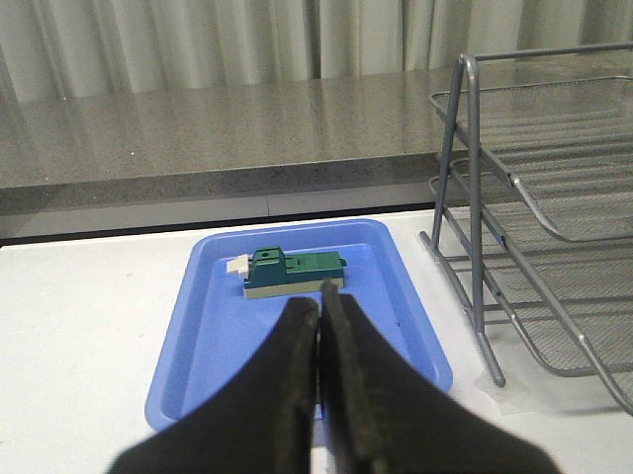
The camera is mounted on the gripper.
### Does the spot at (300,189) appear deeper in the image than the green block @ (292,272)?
yes

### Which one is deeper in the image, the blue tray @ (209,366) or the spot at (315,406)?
the blue tray @ (209,366)

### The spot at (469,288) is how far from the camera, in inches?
approximately 21.8 in

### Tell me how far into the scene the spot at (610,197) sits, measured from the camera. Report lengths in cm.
approximately 40.9 cm

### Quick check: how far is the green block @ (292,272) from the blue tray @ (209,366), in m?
approximately 0.145 m

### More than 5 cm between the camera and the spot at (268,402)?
yes

